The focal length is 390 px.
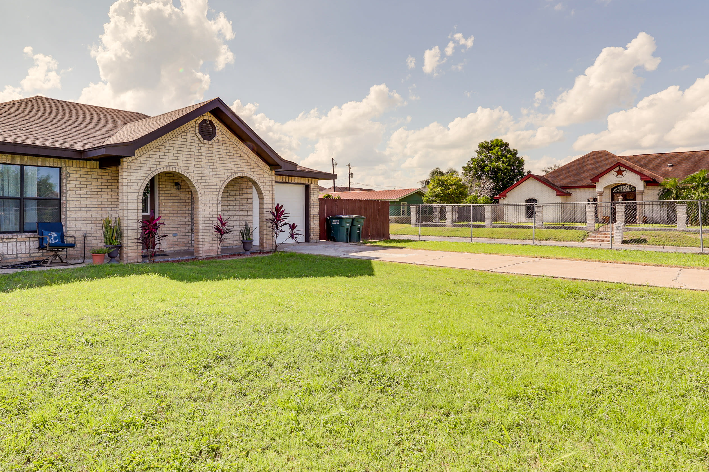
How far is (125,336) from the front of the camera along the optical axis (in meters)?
4.32

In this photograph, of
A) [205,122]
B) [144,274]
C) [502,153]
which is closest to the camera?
[144,274]

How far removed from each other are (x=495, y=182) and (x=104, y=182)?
39.6m

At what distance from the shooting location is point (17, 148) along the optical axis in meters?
8.34

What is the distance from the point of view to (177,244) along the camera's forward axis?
1263 centimetres

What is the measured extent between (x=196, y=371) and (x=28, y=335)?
7.65 feet

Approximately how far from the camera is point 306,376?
11.9 ft

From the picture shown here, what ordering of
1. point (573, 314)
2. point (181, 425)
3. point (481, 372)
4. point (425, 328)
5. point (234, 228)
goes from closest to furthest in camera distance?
point (181, 425), point (481, 372), point (425, 328), point (573, 314), point (234, 228)

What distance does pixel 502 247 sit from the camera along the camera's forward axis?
16.8m

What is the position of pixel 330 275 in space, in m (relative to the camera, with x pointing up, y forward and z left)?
(-0.84, 8.69, 0.60)

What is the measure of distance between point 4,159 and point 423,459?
37.4ft

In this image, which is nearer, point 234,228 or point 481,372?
point 481,372

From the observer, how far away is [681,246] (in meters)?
16.9

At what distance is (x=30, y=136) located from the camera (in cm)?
900

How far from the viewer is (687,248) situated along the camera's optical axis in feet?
53.4

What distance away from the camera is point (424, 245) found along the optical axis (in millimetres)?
17116

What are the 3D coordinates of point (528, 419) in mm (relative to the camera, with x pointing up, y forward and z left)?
(-1313, 3162, -1218)

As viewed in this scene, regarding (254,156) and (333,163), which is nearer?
(254,156)

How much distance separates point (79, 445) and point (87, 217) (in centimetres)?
969

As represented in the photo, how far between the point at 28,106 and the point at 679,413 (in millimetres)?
15463

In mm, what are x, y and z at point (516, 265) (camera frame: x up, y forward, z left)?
(-706, 11178, -4147)

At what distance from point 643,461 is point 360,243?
14.8 m

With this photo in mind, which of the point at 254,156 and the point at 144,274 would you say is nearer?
the point at 144,274
